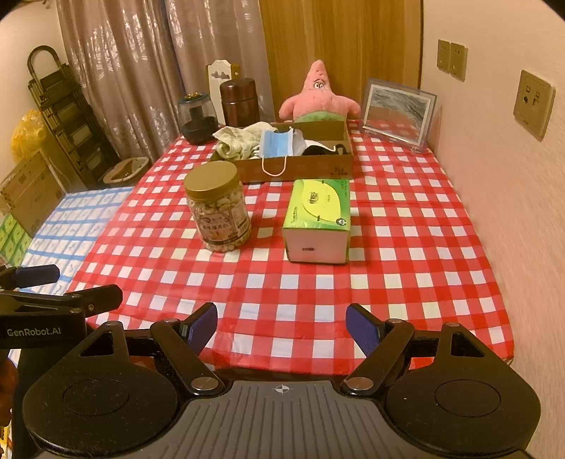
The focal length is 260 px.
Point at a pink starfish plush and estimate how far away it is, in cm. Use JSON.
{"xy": [316, 102], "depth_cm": 65.5}
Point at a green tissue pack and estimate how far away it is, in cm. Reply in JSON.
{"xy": [316, 227], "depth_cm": 36.4}
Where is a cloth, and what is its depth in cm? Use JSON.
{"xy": [418, 265], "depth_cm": 39.4}
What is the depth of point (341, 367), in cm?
30.1
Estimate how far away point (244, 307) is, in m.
0.38
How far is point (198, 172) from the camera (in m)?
0.42
